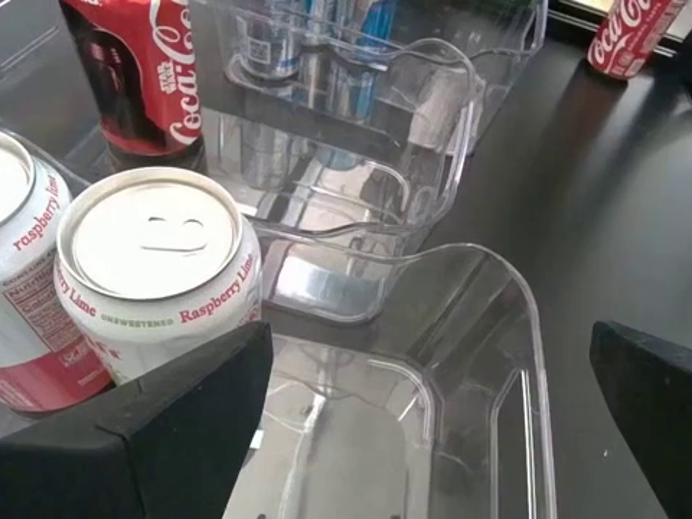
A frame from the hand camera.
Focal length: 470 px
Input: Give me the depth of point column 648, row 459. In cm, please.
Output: 8.3
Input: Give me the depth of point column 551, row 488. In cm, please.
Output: 14.1
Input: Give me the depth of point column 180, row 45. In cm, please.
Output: 27.8
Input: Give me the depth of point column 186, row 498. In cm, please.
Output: 7.4
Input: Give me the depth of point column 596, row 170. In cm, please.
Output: 41.2
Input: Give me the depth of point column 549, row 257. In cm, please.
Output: 33.9
